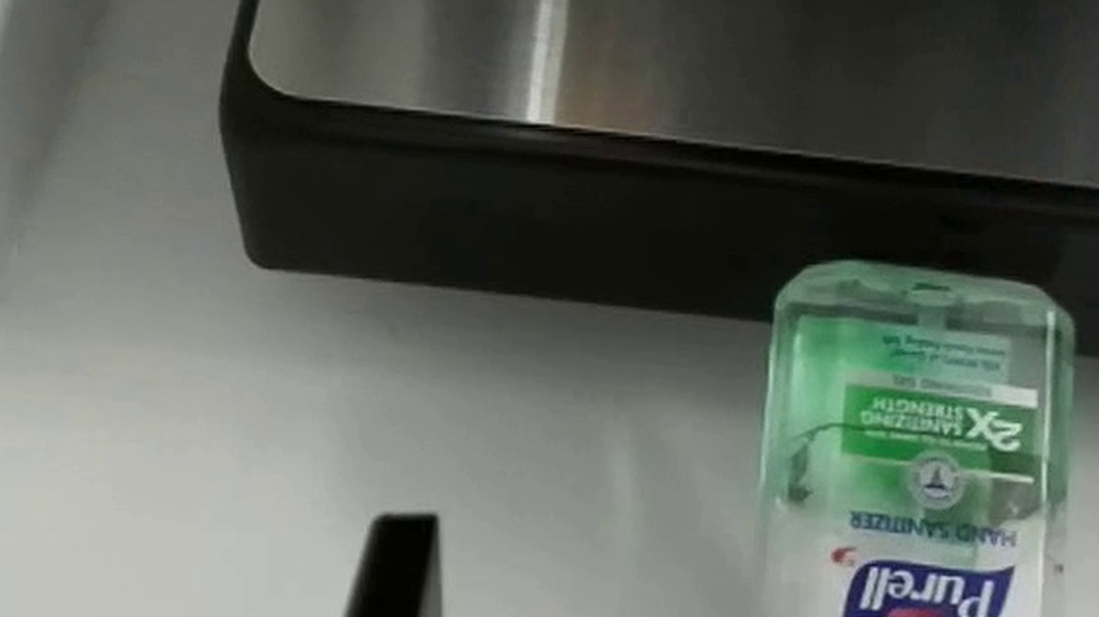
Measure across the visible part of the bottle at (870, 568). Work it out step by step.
Real size ≈ 7.0 cm
Endpoints: (757, 562), (1058, 580)
Size in pixels = √((1058 − 757)² + (580 − 562)²) = 302 px
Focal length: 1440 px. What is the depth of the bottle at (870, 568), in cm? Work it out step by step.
Distance from the camera = focal length × real size / size in pixels = 1440 × 7.0 / 302 = 33.4 cm
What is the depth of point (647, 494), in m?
0.417
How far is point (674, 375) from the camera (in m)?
0.442
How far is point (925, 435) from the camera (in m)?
0.334
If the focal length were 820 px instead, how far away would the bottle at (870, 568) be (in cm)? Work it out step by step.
Distance from the camera = focal length × real size / size in pixels = 820 × 7.0 / 302 = 19.0 cm
